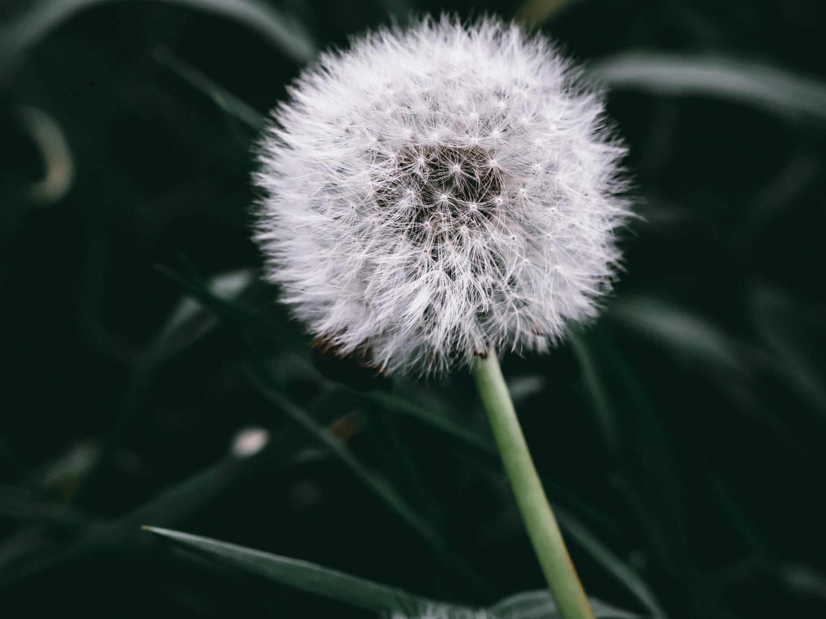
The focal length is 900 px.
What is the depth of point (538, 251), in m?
0.105
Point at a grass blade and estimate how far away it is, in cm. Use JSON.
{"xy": [780, 97], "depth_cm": 16.7}
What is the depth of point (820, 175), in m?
0.198
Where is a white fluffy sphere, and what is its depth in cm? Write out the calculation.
Pixel: (442, 195)
Opposite edges: (255, 236), (622, 154)
Size in the image = √((622 - 255)² + (236 - 154)²) = 376 px
Actual size ≈ 4.4 cm
Depth = focal length · actual size / size in the image = 900 · 4.4 / 376 = 10.5 cm
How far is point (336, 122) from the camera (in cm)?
10.8
